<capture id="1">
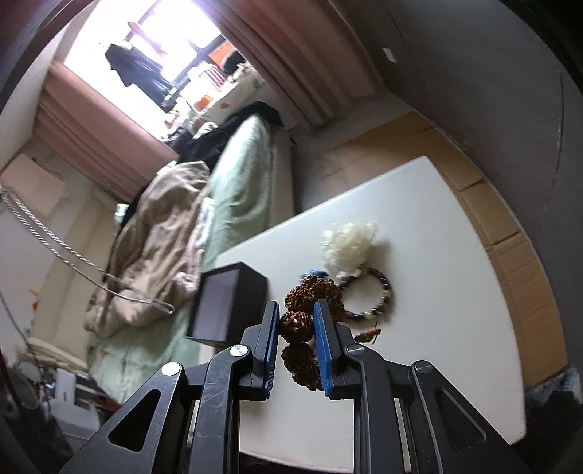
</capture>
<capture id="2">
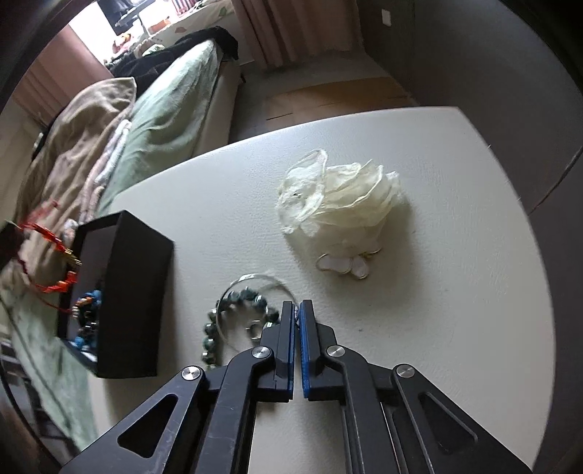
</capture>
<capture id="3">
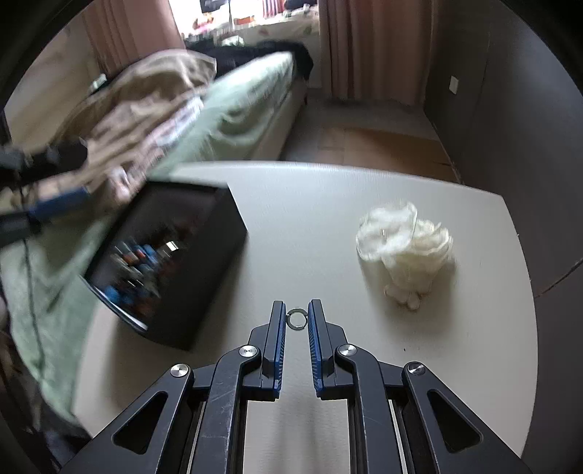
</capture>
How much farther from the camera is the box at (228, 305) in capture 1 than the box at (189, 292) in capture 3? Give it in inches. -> 6.1
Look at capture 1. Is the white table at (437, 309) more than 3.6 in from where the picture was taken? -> Yes
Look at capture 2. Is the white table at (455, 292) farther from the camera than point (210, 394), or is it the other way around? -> white table at (455, 292)
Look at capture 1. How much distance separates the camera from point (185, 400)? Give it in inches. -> 2.5
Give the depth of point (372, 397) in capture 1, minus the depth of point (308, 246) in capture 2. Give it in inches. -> -3.3
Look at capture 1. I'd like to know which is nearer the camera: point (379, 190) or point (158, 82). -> point (379, 190)
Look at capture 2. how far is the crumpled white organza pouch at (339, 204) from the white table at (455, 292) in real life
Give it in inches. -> 3.4
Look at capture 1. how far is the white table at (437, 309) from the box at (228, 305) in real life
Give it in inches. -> 10.0
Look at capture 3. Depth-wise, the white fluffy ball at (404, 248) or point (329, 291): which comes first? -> white fluffy ball at (404, 248)
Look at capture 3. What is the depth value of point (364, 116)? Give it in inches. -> 44.6
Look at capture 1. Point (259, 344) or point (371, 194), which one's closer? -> point (259, 344)
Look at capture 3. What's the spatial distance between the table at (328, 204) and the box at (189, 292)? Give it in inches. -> 5.5
